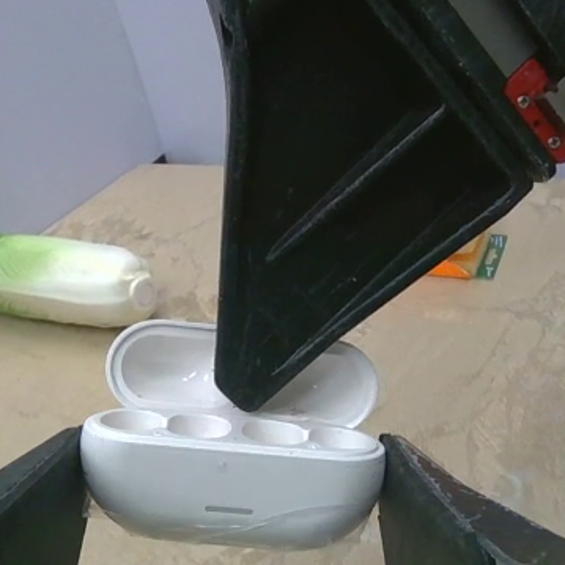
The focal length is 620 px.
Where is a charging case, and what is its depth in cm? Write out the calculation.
Position in the image: (183, 466)
Edges: (85, 422), (383, 451)
Apparent size = √((383 - 85)² + (451 - 422)²) = 299 px
True size ≈ 6.4 cm
Depth = focal length × true size / apparent size = 620 × 6.4 / 299 = 13.3 cm
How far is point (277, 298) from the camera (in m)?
0.137
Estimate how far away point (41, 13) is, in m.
0.722
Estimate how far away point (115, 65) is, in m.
0.828
